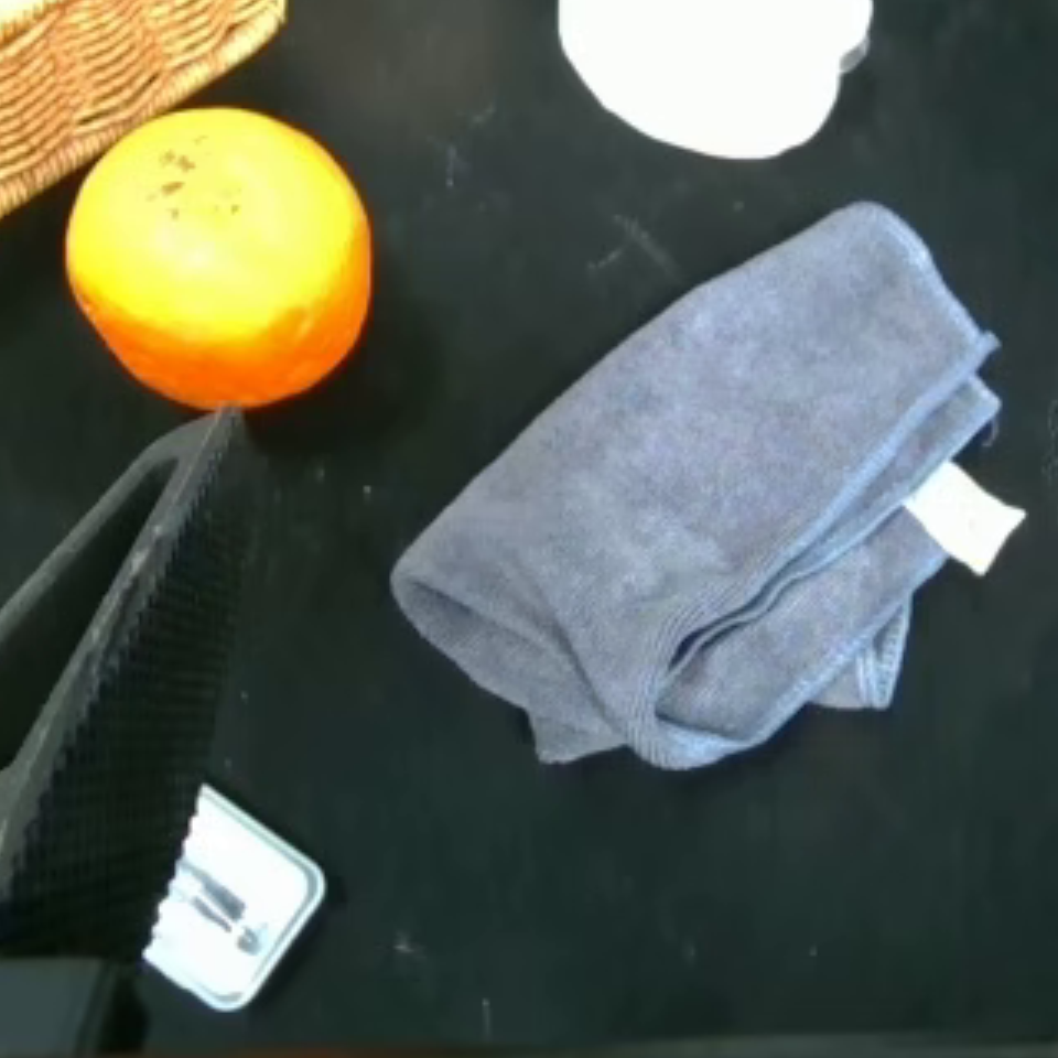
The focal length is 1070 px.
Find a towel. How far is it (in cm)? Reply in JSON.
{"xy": [719, 500], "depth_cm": 28.8}
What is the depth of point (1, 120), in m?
0.273
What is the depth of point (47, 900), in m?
0.071
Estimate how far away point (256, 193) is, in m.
0.237
